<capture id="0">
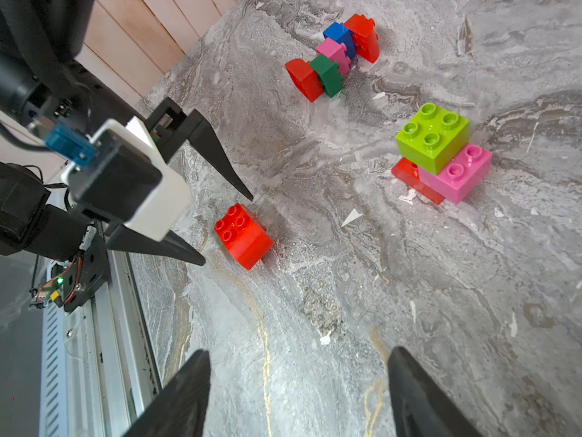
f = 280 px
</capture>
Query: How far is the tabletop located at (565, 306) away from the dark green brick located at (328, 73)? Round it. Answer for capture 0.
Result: 27 cm
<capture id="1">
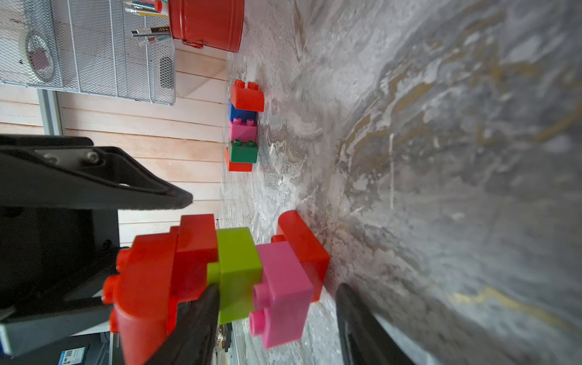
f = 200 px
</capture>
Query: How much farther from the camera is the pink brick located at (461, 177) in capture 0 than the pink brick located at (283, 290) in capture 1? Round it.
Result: 8 cm
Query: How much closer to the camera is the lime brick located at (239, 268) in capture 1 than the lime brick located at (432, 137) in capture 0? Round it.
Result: 8 cm
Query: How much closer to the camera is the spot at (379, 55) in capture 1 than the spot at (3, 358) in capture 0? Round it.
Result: 32 cm
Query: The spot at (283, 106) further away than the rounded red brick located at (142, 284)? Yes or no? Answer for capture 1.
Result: yes
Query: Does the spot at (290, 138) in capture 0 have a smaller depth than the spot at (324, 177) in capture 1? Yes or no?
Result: no
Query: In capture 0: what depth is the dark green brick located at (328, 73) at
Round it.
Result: 29 cm
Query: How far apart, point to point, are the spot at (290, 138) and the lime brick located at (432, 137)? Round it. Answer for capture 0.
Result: 18 cm
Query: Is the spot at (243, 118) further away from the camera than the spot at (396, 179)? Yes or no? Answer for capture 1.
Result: yes
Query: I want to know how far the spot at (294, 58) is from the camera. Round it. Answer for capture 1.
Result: 15 cm
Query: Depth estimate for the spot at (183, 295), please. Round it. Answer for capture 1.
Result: 10 cm
